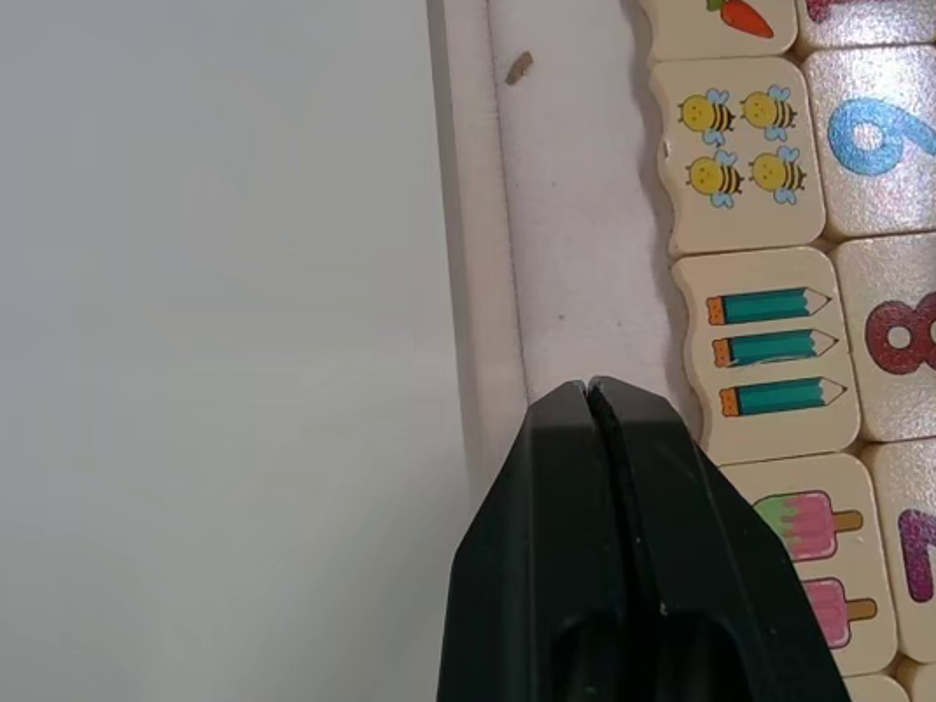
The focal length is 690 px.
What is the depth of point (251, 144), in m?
0.122
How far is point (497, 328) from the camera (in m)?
0.118
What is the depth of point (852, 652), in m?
0.109
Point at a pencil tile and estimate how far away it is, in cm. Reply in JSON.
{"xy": [770, 345], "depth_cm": 11.7}
